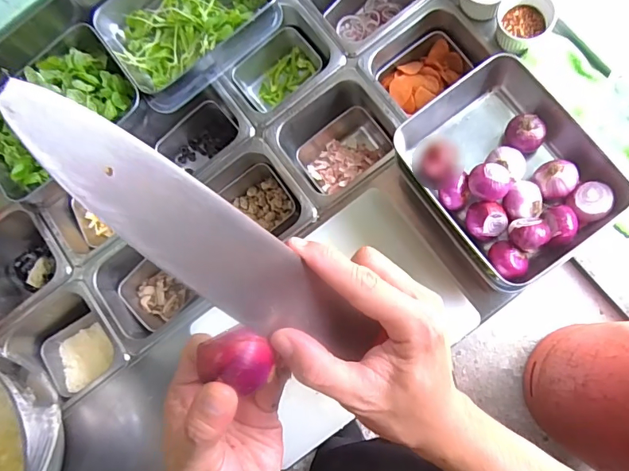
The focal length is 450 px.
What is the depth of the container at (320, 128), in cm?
71.0
